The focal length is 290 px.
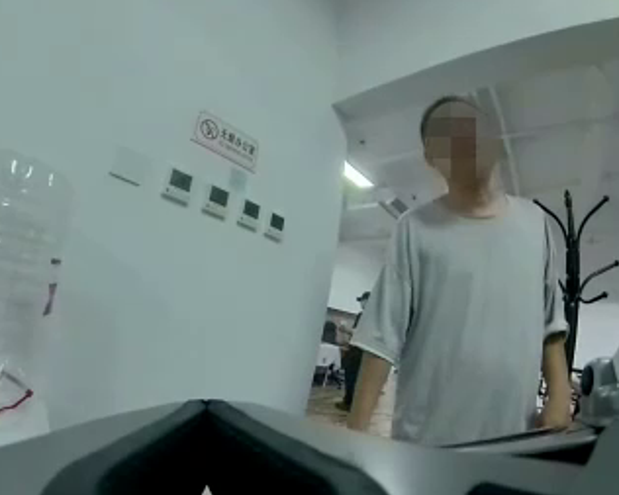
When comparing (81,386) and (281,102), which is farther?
(281,102)

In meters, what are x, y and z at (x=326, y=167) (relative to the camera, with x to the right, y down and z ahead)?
(0.083, -0.363, 1.369)

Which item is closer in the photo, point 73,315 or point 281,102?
point 73,315

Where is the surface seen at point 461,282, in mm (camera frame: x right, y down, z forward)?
(387, 84, 763)

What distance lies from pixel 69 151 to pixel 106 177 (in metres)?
0.113

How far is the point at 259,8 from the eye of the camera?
1.115m

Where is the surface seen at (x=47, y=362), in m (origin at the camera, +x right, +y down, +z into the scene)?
(-0.567, 0.268, 0.458)

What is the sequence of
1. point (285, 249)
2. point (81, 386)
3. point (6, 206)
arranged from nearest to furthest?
1. point (6, 206)
2. point (81, 386)
3. point (285, 249)

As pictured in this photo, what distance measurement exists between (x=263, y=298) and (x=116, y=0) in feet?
3.578

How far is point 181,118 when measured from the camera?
0.783m

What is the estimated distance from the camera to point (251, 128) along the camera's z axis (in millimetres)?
1014

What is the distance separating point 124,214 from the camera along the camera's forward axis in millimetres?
637

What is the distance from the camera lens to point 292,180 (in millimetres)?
1171

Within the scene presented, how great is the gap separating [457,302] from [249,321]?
0.615 m

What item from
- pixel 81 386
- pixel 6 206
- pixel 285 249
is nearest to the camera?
pixel 6 206

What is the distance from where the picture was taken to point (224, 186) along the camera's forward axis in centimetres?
89.9

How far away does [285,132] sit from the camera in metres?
1.157

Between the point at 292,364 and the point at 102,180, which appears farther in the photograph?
the point at 292,364

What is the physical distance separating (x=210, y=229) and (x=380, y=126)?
3.495m

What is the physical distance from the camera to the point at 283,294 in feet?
3.593

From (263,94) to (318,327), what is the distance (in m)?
0.970

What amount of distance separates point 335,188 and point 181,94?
0.826 metres

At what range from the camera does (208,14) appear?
89.3 cm
